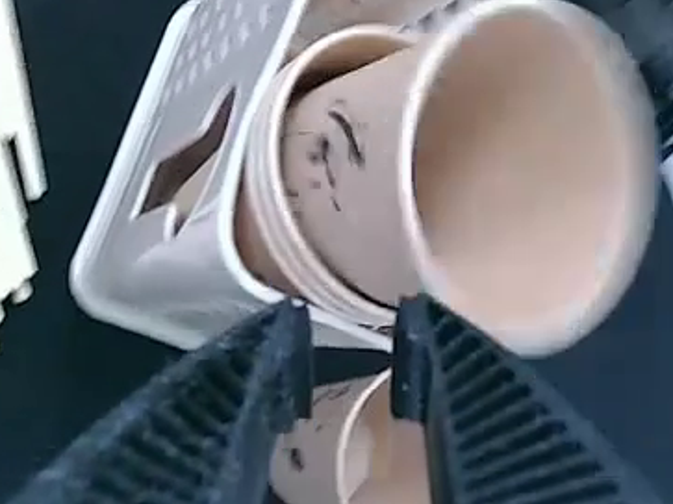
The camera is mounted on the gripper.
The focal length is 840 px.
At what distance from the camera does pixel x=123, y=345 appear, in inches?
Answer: Pixel x=123, y=345 sits about 13 inches away.
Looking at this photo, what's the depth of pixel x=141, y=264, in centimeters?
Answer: Roughly 27 centimeters from the viewpoint.
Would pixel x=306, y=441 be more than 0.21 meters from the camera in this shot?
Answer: Yes
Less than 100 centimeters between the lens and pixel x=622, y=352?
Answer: Yes
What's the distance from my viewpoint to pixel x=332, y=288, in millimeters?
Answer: Estimated at 201 millimeters.
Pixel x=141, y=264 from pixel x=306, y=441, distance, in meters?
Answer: Roughly 0.11 meters.
